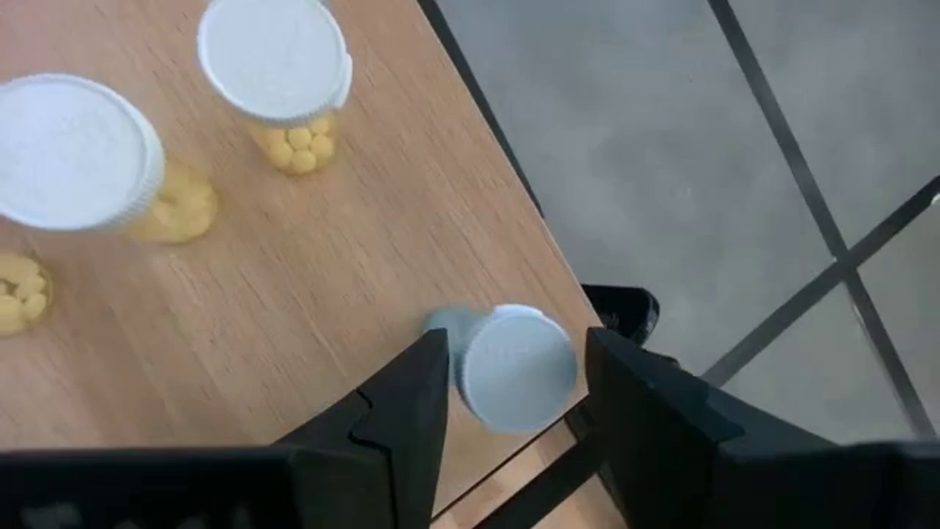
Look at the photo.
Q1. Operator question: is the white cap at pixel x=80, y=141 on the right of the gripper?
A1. no

